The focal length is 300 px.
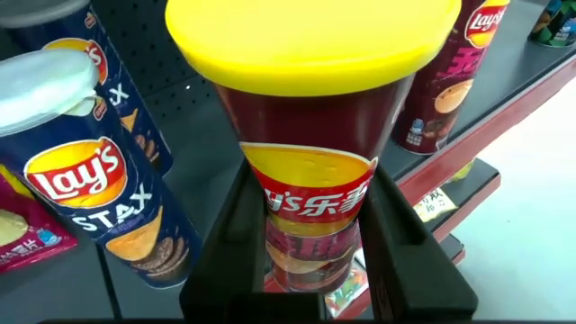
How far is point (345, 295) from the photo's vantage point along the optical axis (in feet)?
2.09

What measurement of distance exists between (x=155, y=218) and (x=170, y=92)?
0.28m

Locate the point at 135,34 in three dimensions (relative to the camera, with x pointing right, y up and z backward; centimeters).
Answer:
(-19.2, 17.0, -36.7)

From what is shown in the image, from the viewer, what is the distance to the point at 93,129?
153mm

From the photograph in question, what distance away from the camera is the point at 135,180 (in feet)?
0.61

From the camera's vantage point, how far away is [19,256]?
298 mm

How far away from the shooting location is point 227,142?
40.3 centimetres

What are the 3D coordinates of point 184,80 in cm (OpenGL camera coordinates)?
(-15.3, 13.1, -43.5)

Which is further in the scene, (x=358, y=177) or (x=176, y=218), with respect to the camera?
(x=176, y=218)

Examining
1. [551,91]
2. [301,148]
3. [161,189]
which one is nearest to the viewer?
[301,148]

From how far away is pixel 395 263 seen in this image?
0.235ft

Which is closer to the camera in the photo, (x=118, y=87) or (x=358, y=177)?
(x=358, y=177)

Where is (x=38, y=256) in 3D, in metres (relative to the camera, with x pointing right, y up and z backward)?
(-0.264, -0.094, -0.309)

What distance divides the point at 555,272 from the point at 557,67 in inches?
40.92

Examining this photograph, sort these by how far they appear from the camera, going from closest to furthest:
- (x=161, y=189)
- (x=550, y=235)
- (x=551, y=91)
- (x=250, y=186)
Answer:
(x=250, y=186) → (x=161, y=189) → (x=551, y=91) → (x=550, y=235)

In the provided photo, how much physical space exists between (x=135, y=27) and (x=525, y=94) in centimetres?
53.7

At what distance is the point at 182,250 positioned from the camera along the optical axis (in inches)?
9.85

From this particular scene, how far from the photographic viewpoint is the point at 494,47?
19.76 inches

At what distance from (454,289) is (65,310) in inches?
13.43

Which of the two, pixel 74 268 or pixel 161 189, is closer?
pixel 161 189

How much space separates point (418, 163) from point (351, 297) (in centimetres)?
40.9

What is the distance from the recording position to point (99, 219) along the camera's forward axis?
0.18 m

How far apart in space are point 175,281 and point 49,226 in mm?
164
